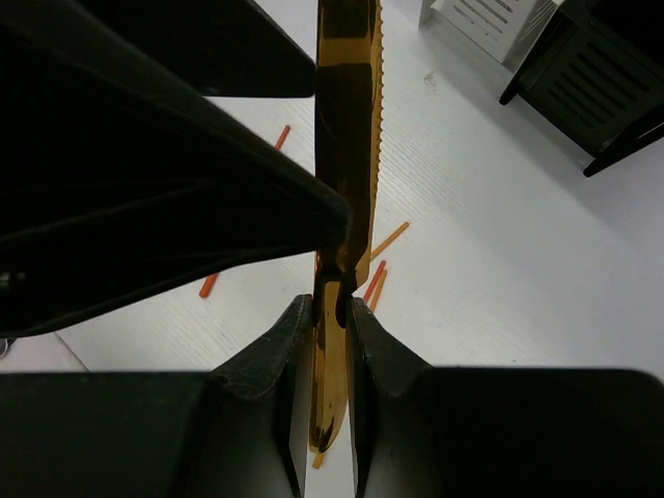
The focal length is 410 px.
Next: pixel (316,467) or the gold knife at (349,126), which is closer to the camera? gold knife at (349,126)
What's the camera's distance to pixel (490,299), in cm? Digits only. 36.4
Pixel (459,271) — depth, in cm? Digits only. 37.1
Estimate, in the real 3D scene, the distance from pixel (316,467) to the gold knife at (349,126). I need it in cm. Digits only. 34.1
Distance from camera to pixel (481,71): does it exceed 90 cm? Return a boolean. false
